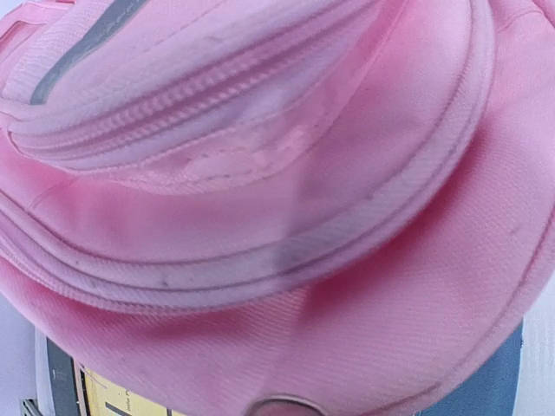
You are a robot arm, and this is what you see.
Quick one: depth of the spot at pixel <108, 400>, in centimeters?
22.3 centimeters
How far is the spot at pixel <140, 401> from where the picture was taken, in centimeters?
19.9 centimeters
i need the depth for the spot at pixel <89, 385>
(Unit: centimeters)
24.7 centimeters
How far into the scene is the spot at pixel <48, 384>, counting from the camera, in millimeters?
339 millimeters
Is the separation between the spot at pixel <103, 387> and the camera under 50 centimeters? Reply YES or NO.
YES
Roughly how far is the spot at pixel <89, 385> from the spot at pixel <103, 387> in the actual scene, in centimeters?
3.6 centimeters
